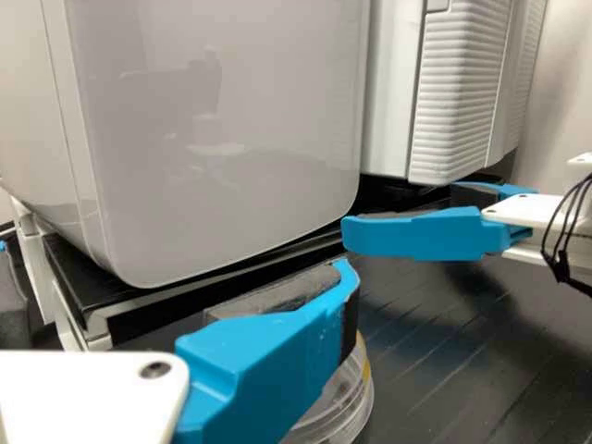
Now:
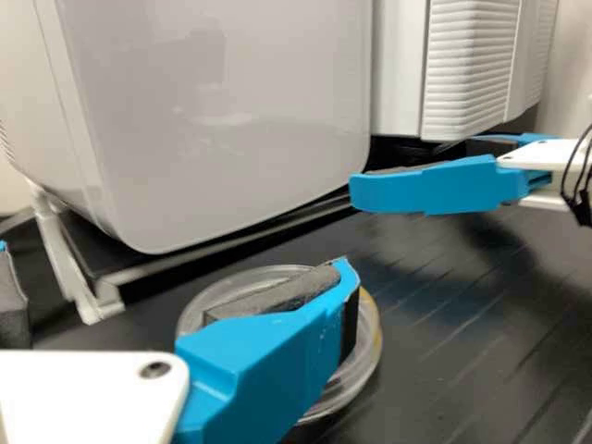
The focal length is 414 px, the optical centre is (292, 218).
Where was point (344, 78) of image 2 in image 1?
[338, 120]
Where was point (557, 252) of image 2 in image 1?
[536, 300]
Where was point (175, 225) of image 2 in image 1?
[169, 260]
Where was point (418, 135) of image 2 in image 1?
[405, 177]
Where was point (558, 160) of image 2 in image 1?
[539, 218]
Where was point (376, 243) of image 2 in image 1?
[366, 283]
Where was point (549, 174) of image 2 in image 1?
[530, 229]
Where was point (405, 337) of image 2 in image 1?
[396, 385]
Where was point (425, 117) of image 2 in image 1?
[412, 159]
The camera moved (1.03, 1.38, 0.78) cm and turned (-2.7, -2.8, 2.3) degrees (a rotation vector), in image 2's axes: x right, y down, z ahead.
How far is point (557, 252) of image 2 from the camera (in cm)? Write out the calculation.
Same point in image 1: (536, 300)
Lens distortion: small
Without the rotation = (536, 300) rotated by (2.7, 2.8, -2.3) degrees = (565, 272)
Parallax in y = 272 - 252 = 20 px
Pixels from centre = 272 - 218 = 54 px
Depth = (focal length * move down - pixels from centre * move ahead) / parallax = (414 * 1.38 - 54 * 0.78) / 20 = (571.32 - 42.12) / 20 = 529.2 / 20 = 26.5 cm
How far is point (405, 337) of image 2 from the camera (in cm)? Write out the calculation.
Same point in image 1: (396, 385)
Lens distortion: small
Without the rotation = (396, 385) rotated by (2.7, 2.8, -2.3) degrees = (422, 360)
Parallax in y = 360 - 337 = 23 px
Pixels from centre = 360 - 218 = 142 px
Depth = (focal length * move down - pixels from centre * move ahead) / parallax = (414 * 1.38 - 142 * 0.78) / 23 = (571.32 - 110.76) / 23 = 460.56 / 23 = 20.0 cm
